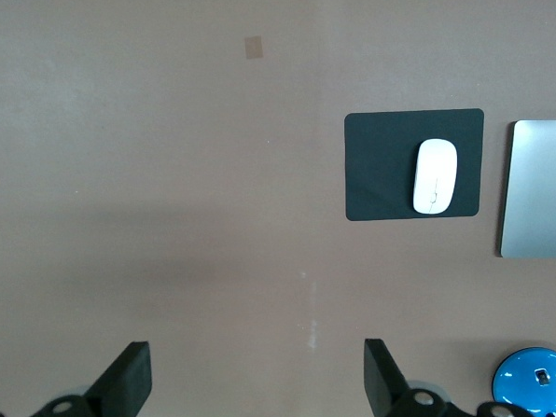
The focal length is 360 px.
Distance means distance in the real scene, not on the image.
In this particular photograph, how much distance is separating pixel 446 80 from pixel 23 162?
64.9 cm

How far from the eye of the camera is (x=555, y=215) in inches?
21.98

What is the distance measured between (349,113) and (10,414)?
0.782 metres

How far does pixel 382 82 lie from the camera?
1.725ft

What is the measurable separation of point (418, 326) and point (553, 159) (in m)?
0.335

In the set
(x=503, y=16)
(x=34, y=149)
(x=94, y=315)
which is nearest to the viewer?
(x=503, y=16)

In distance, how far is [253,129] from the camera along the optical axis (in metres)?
0.541

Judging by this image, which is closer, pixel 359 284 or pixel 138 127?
pixel 138 127

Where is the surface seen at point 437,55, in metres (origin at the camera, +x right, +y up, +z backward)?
(0.230, 0.221, -0.517)

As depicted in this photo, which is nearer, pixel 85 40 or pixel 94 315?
pixel 85 40

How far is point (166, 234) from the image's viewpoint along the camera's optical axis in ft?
1.891

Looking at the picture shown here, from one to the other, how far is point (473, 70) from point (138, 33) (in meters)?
0.486

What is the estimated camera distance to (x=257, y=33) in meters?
0.513

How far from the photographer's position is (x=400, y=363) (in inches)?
24.25

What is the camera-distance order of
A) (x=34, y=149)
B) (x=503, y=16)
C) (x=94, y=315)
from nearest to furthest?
1. (x=503, y=16)
2. (x=34, y=149)
3. (x=94, y=315)

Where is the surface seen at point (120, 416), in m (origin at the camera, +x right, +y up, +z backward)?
(-0.054, -0.071, -0.123)

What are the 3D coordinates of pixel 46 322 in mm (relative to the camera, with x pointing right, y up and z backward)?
(-393, -193, -610)

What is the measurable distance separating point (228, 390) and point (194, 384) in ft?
0.196

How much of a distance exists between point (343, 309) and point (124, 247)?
1.218 ft

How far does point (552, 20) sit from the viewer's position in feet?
1.657

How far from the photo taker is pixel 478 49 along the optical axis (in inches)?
20.23

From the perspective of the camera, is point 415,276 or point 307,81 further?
point 415,276

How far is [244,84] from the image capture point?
0.528 m
